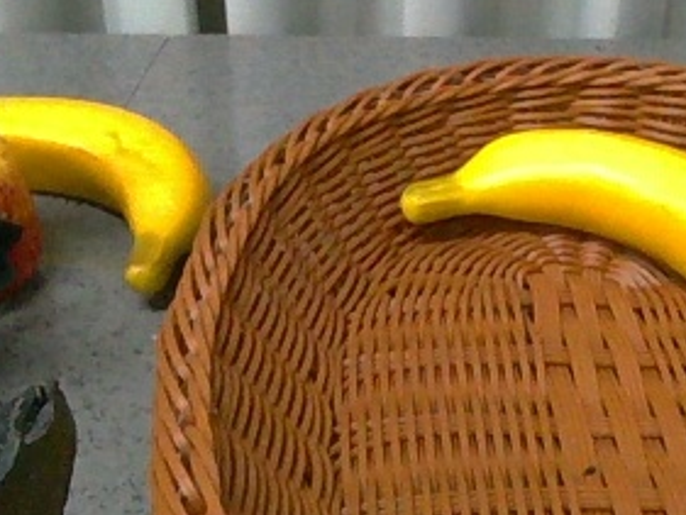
From the viewpoint of this photo, pixel <408, 42> is 61.0 cm away.
Measured from the camera, pixel <653, 433> is 30.4 cm away.
Between pixel <413, 296> and pixel <247, 103>, the more distant from the lens is pixel <247, 103>.
Going straight from pixel <408, 42> to pixel <413, 296> covers 29.1 cm.
In the real scene, pixel <653, 433> and pixel <145, 345> are separated by 17.8 cm, point to point.
The estimated distance from pixel <120, 255> to pixel <247, 103> is 15.5 cm.
Judging by eye, pixel <145, 345> is 35.9 cm from the camera.
The depth of pixel <203, 455> is 22.2 cm.
